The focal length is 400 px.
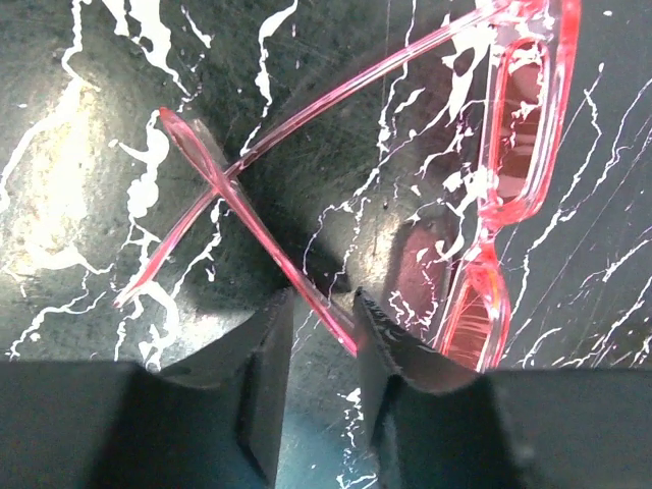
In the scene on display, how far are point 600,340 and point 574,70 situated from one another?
0.458 feet

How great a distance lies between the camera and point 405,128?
0.456 ft

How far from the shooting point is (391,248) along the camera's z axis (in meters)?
0.155

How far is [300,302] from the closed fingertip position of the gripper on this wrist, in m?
0.010

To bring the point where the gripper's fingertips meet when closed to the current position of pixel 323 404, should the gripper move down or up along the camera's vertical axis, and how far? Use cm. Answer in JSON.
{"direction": "down", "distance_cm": 5.0}

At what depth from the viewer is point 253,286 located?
147 millimetres

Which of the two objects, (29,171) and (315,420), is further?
(315,420)

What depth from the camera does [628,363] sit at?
0.720 feet

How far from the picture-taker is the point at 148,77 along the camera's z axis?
0.114 meters

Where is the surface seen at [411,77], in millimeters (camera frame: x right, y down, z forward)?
(28, -57, 133)

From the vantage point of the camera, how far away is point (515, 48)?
0.138 meters

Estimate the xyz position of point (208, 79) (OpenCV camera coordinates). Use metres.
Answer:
(-0.036, -0.051, 0.118)

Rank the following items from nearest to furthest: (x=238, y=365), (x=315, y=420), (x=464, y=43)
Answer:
(x=238, y=365)
(x=464, y=43)
(x=315, y=420)

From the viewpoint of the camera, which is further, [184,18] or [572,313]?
[572,313]

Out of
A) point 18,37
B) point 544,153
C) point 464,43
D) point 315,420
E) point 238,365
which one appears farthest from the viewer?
point 315,420

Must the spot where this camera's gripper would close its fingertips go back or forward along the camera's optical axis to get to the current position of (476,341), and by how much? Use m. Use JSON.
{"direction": "forward", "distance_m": 0.026}

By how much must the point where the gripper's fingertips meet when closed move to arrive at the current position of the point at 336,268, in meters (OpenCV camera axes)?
(0.005, -0.012, 0.003)

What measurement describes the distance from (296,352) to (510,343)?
105 millimetres

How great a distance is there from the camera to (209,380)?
0.067 m

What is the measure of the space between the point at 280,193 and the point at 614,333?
19.3cm

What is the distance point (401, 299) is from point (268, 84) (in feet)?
0.318

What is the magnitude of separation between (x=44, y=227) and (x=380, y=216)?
0.365 ft

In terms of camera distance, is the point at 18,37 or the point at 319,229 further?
the point at 319,229

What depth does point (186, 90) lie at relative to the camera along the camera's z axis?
0.388 feet

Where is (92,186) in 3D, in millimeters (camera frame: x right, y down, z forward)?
(-73, -19, 121)

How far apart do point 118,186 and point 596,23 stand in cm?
17.5

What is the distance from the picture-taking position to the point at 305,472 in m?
0.189
